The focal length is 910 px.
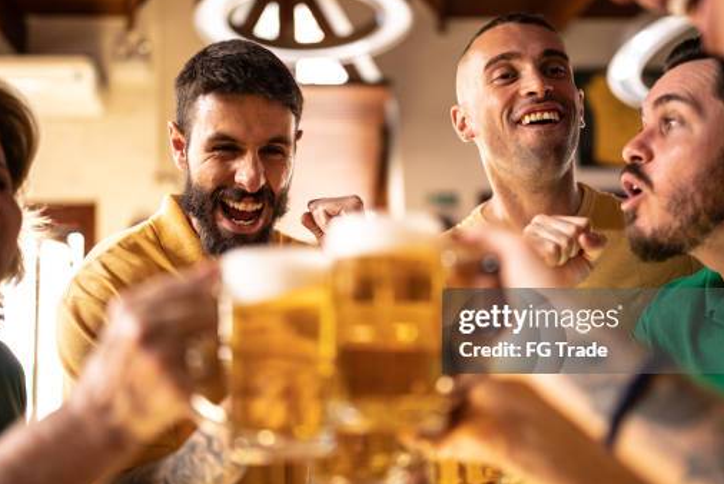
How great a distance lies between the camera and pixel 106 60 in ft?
12.6

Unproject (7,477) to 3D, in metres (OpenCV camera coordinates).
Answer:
(-0.23, 0.15, 0.60)

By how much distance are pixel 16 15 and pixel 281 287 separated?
3.93 meters

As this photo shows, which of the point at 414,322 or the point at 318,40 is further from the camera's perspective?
the point at 318,40

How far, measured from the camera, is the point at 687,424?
63 centimetres

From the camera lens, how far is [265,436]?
2.01ft

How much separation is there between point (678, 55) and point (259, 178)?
0.52m

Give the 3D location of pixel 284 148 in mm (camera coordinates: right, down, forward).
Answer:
(-94, -113, 1091)

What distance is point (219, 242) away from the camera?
1.09 metres

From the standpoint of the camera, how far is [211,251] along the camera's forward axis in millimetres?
1088

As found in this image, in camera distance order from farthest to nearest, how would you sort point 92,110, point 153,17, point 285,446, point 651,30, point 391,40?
point 92,110
point 153,17
point 391,40
point 651,30
point 285,446

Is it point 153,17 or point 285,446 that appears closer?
point 285,446

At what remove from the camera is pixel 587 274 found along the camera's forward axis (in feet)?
3.39

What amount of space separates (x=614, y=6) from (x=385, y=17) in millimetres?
1510

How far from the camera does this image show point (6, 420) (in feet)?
3.13

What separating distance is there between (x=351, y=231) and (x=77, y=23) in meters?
3.88

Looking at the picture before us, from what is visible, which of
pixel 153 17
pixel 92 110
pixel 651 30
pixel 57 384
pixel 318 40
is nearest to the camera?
pixel 57 384

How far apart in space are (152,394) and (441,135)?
99cm

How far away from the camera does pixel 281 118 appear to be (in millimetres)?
1084

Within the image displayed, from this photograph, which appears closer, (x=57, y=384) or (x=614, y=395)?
(x=614, y=395)

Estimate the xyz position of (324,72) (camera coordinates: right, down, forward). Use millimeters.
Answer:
(-60, -268, 1430)

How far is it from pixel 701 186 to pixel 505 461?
0.50 m

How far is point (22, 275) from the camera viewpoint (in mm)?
1038
